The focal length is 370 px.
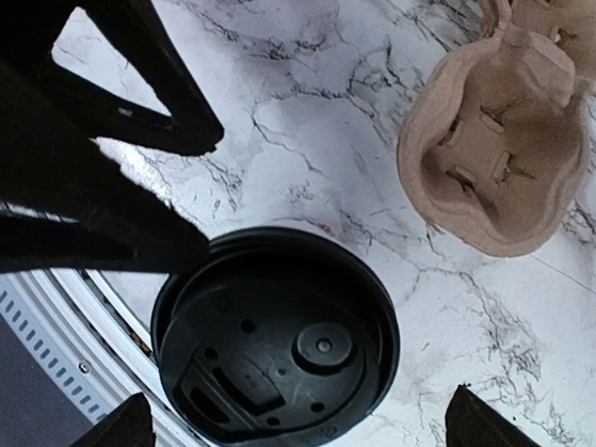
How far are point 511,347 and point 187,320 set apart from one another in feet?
0.819

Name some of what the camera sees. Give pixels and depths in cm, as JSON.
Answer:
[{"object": "pulp cup carrier", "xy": [502, 139], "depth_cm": 20.1}]

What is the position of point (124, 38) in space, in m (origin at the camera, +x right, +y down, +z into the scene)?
(-0.042, -0.045, 0.075)

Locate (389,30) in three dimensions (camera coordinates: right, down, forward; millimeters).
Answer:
(58, -123, 208)

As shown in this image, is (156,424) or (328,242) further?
(156,424)

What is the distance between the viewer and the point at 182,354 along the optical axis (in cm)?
10.7

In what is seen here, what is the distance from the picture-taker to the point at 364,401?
110 millimetres

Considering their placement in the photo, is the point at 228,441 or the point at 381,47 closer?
the point at 228,441

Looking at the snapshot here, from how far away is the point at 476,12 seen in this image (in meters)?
0.203

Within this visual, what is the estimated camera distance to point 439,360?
0.243m

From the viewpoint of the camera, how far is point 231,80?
21.6 cm

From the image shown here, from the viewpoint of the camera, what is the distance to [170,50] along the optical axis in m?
0.082

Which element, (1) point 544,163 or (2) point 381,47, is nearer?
(1) point 544,163

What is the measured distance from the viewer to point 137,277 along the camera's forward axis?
9.37 inches

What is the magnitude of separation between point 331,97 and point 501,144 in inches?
4.37

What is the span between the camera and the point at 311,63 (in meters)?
0.213

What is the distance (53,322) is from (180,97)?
0.850ft

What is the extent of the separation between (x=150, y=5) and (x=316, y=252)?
83 millimetres
